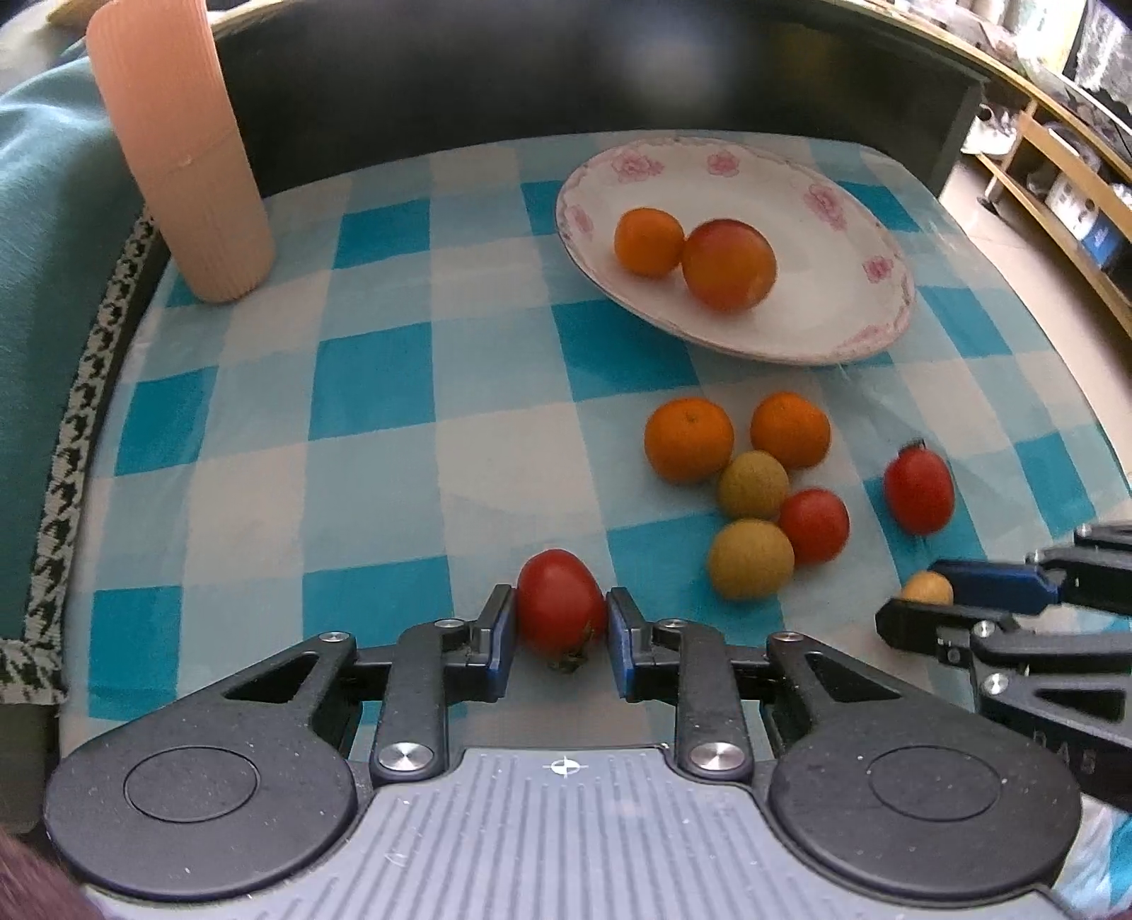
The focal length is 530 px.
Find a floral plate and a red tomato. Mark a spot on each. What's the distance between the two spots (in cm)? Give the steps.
Floral plate: at (834, 211), depth: about 25.2 cm
Red tomato: at (559, 602), depth: about 14.5 cm
Gap in the image plane: about 24.8 cm
Depth gap = 25.2 - 14.5 = 10.7 cm
Distance = sqrt(gap in the image plane^2 + depth gap^2) = sqrt(24.8^2 + 10.7^2) = 27.0 cm
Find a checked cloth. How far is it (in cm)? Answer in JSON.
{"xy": [367, 453], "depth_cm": 20.1}
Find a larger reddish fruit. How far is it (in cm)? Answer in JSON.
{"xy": [729, 266], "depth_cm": 20.6}
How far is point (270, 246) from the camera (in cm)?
24.6
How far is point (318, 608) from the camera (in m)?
0.170
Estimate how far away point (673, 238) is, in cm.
21.9
